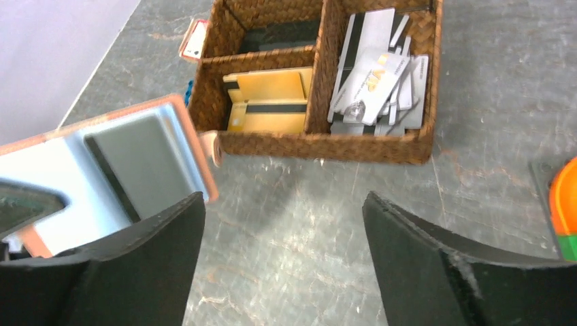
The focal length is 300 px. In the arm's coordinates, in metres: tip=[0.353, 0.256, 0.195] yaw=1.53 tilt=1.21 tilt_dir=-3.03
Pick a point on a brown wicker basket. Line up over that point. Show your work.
Brown wicker basket: at (239, 15)
Going straight down, the gripper lands at: (352, 226)
Gap right in the image ≈ -0.126 m
Gap up in the image ≈ 0.282 m
Image right, in the arm's axes = (cos(yaw), sin(yaw)) = (cos(1.53), sin(1.53)) = (0.041, 0.999)
Image up, in the arm's axes = (-sin(yaw), cos(yaw)) = (-0.999, 0.041)
Move = gap right · image right + gap up · image up = -0.126 · (0.041, 0.999) + 0.282 · (-0.999, 0.041) = (-0.287, -0.114) m
Target = tip + move = (0.353, 0.256) + (-0.287, -0.114) = (0.066, 0.142) m
Length of the move = √((-0.287)² + (-0.114)²) = 0.309 m
Lined up to begin with (within 0.02 m)? 0.309 ≥ 0.02, so no
